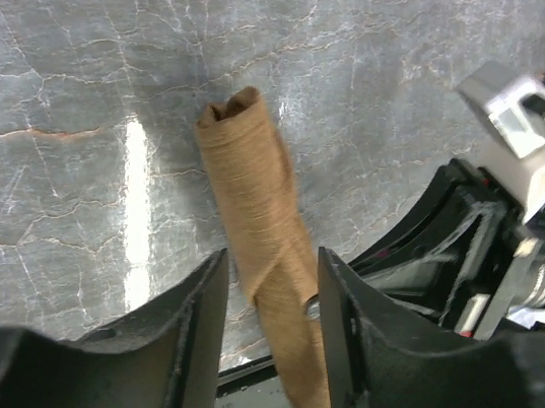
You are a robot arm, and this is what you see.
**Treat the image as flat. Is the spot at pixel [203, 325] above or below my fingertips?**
below

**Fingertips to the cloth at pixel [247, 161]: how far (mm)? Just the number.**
79

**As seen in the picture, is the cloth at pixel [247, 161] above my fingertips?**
yes

